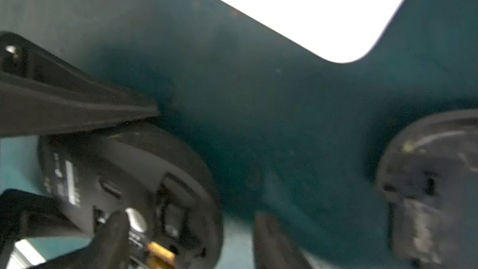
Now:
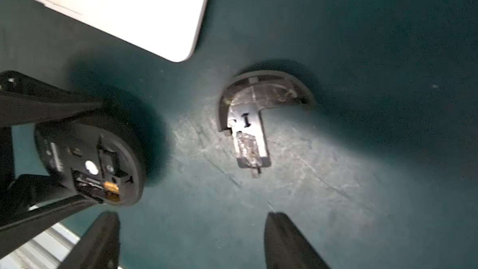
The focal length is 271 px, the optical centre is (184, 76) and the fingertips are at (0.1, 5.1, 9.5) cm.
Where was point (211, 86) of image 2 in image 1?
[374, 115]
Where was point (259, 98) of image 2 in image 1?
[473, 155]
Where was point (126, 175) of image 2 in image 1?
[198, 245]
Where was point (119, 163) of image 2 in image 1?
[189, 224]
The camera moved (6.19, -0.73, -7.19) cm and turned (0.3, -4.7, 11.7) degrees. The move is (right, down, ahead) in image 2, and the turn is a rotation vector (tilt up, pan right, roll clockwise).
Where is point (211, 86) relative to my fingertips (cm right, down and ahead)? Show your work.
Match in image 1: (374, 115)
Lens distortion: small
Without the rotation = (374, 115) rotated by (-0.3, 4.7, -11.7) degrees = (414, 75)
Parallax in x = 414 − 211 = 203 px
Pixels from centre = 414 − 184 = 230 px
Depth = (focal length × move right − pixels from centre × move ahead) ÷ parallax = (271 × 6.19 − 230 × (-7.19)) ÷ 203 = (1677.49 − (-1653.7)) ÷ 203 = 3331.19 ÷ 203 = 16.4 cm
Right of the camera = (x − centre x) × depth ÷ focal length = (211 − 184) × 16.4 ÷ 271 = 1.6 cm
Down from the camera = (y − centre y) × depth ÷ focal length = (86 − 76) × 16.4 ÷ 271 = 0.6 cm
From the fingertips = (right, down, depth) − fingertips = (1.6, 0.6, 16.4) − (0.1, 5.1, 9.5) = (1.5, -4.5, 6.9) cm
Would closing now pinch that exact spot? no
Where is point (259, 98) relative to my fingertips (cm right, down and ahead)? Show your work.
Match in image 1: (473, 155)
Lens distortion: small
Without the rotation = (473, 155) rotated by (-0.3, 4.7, -11.7) degrees = (537, 96)
Parallax in x = 537 − 259 = 278 px
Pixels from centre = 537 − 184 = 353 px
Depth = (focal length × move right − pixels from centre × move ahead) ÷ parallax = (271 × 6.19 − 353 × (-7.19)) ÷ 278 = (1677.49 − (-2538.07)) ÷ 278 = 4215.56 ÷ 278 = 15.2 cm
Right of the camera = (x − centre x) × depth ÷ focal length = (259 − 184) × 15.2 ÷ 271 = 4.2 cm
Down from the camera = (y − centre y) × depth ÷ focal length = (98 − 76) × 15.2 ÷ 271 = 1.2 cm
From the fingertips = (right, down, depth) − fingertips = (4.2, 1.2, 15.2) − (0.1, 5.1, 9.5) = (4.1, -3.9, 5.7) cm
Would closing now pinch that exact spot? no
